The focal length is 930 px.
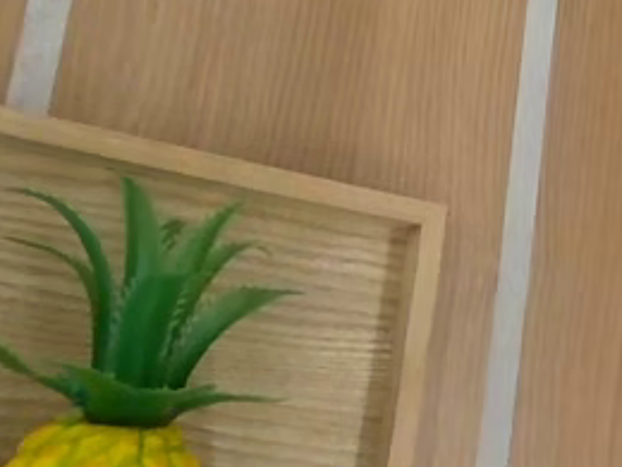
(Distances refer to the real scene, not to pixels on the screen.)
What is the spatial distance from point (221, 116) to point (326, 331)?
0.257ft

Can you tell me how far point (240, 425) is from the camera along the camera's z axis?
0.960ft

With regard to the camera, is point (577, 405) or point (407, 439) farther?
point (577, 405)

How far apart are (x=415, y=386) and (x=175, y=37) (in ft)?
0.449

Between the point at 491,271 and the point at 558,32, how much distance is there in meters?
0.096

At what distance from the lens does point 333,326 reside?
30.2 cm

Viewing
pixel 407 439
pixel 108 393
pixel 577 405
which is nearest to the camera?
pixel 108 393

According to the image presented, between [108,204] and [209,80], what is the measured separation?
54 mm

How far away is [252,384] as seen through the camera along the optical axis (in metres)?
0.295

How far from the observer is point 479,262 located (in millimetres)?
323

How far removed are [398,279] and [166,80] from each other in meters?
0.098

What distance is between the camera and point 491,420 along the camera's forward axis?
0.315 metres

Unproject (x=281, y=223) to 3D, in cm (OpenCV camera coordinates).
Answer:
(-0.8, -0.3, 30.4)

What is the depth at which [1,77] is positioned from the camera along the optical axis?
0.305 metres

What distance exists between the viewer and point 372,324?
0.304 m

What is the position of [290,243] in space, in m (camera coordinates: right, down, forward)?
(-0.005, 0.003, 0.304)

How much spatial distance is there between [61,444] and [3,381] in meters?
0.054

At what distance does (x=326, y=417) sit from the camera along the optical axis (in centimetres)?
29.7

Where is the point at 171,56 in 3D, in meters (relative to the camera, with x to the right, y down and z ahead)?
(-0.044, -0.057, 0.315)

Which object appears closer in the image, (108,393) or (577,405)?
(108,393)

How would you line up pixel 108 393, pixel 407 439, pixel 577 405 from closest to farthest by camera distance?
pixel 108 393, pixel 407 439, pixel 577 405

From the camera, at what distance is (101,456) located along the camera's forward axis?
232mm
